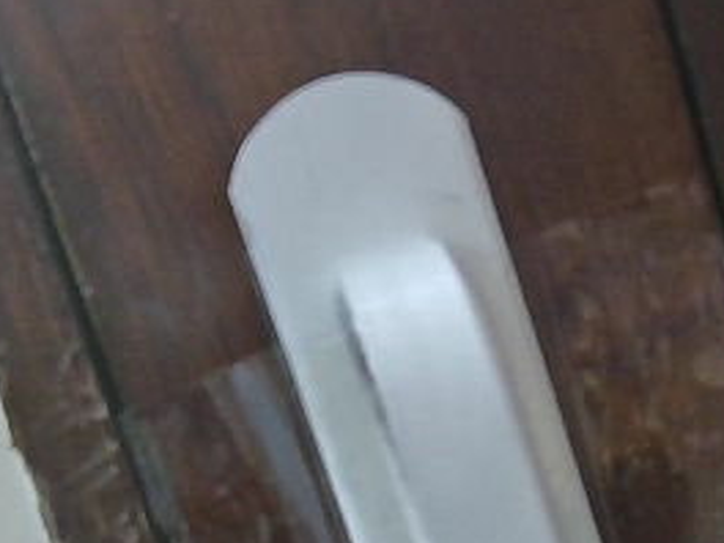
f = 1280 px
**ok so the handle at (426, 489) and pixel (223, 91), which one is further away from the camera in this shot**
Pixel (223, 91).

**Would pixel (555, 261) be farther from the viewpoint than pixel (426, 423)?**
Yes.

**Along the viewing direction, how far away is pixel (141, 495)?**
About 15.9 centimeters.

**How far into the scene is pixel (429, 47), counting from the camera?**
About 15.8 centimeters.

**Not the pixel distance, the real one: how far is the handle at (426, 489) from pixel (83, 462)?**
About 5.1 centimeters.

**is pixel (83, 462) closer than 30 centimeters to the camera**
Yes.

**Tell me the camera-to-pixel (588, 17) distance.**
About 15.8 centimeters.

